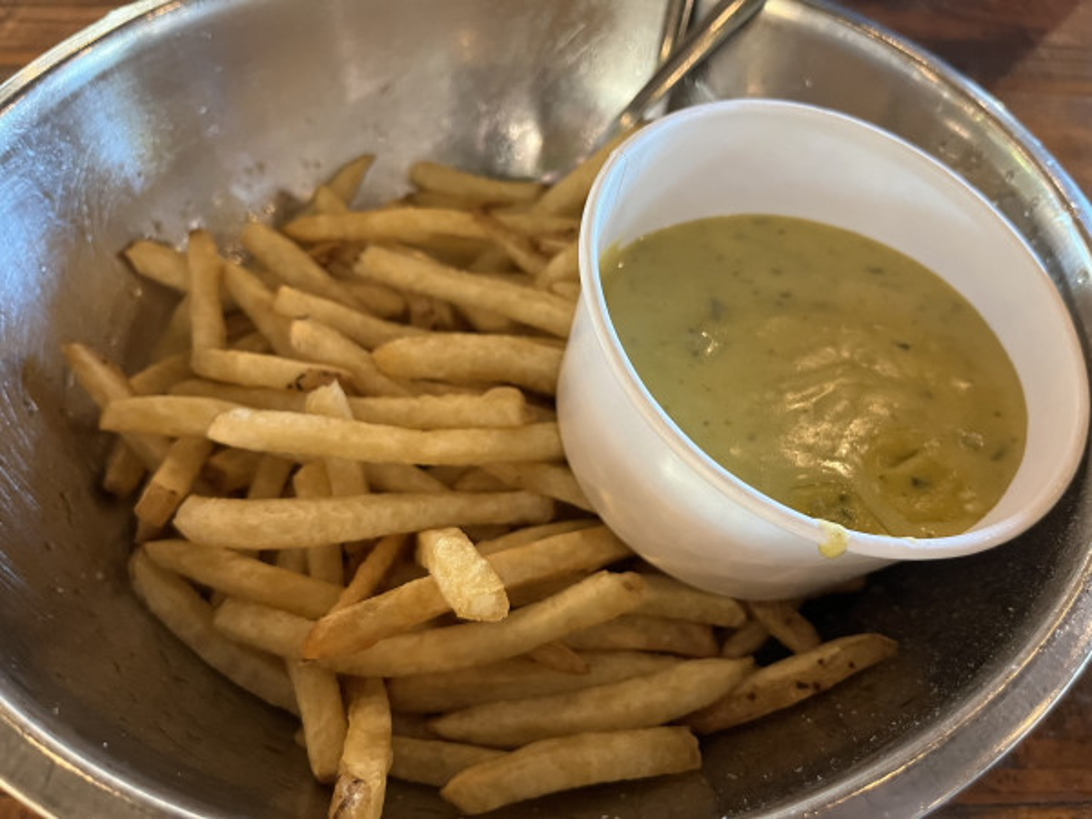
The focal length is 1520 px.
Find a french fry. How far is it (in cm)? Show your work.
Pixel: (346, 517)
Edges: (175, 525), (550, 506)
Size in the image = sqrt((550 - 175)^2 + (525 - 506)^2) = 375 px
True size ≈ 6.5 cm
Distance from the camera = focal length * true size / size in the image = 1520 * 6.5 / 375 = 26.3 cm
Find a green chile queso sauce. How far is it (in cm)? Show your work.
Pixel: (823, 368)
Edges: (605, 255), (1012, 474)
Size in the image = sqrt((1012 - 605)^2 + (474 - 255)^2) = 462 px
True size ≈ 8.3 cm
Distance from the camera = focal length * true size / size in the image = 1520 * 8.3 / 462 = 27.3 cm
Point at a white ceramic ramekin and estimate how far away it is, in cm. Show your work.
Pixel: (834, 195)
Edges: (586, 494), (987, 202)
Size in the image = sqrt((987 - 586)^2 + (494 - 202)^2) = 496 px
True size ≈ 9.0 cm
Distance from the camera = focal length * true size / size in the image = 1520 * 9.0 / 496 = 27.6 cm
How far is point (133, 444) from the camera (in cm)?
29.4
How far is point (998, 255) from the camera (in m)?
0.28
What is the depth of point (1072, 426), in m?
0.26
